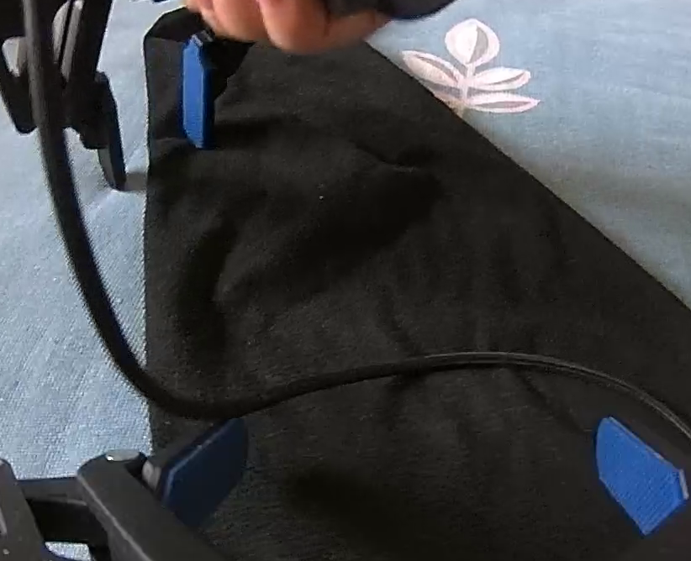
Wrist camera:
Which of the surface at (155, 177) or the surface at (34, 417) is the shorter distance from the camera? The surface at (34, 417)
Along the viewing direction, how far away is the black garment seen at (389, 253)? Approx. 216 millimetres
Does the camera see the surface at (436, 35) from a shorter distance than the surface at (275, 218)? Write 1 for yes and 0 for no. 0
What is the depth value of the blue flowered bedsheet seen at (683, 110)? Approx. 298 millimetres
